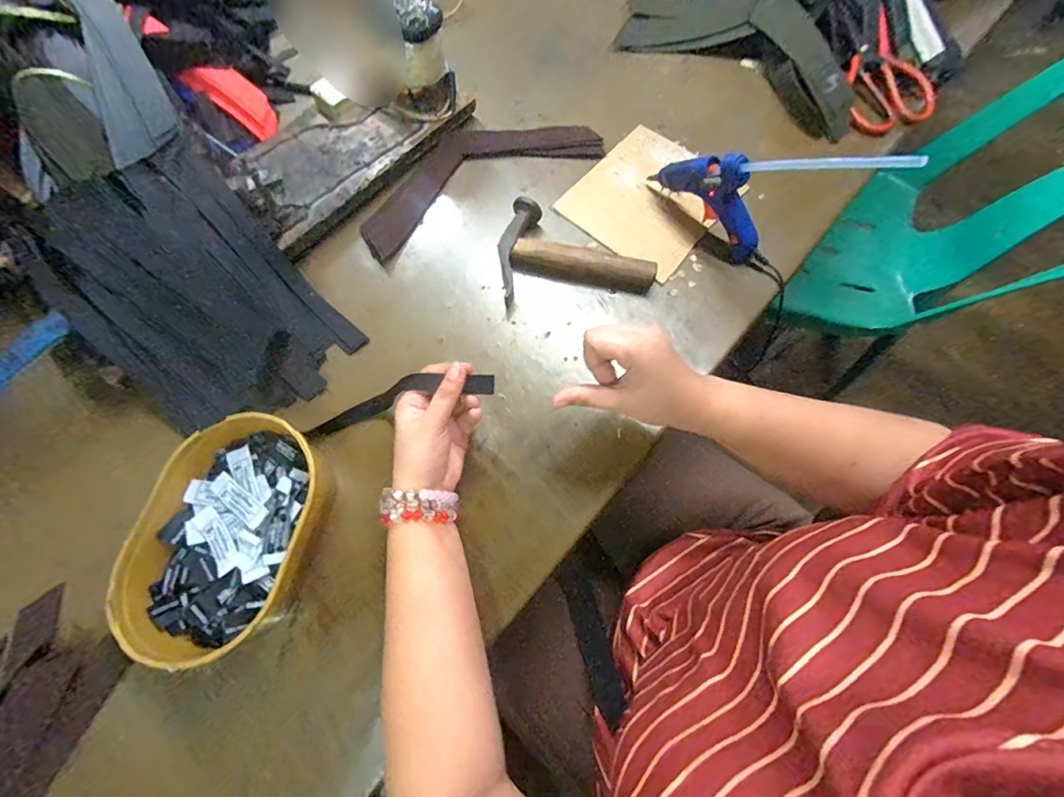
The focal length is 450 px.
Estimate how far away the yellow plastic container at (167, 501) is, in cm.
38.0
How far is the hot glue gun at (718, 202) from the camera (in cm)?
47.2
